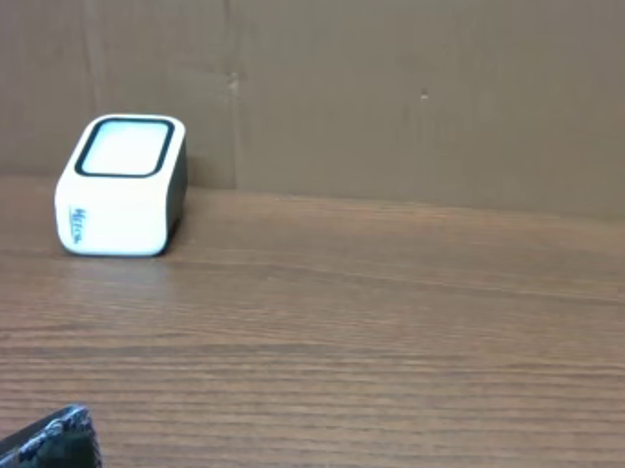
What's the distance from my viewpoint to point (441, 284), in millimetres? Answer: 486
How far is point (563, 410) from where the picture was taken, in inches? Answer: 14.0
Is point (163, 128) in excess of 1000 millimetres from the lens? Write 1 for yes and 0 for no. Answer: 0
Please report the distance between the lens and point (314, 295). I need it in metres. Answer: 0.471
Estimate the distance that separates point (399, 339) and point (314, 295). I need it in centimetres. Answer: 8.3
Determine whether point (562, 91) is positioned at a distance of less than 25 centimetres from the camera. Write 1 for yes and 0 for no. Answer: 0
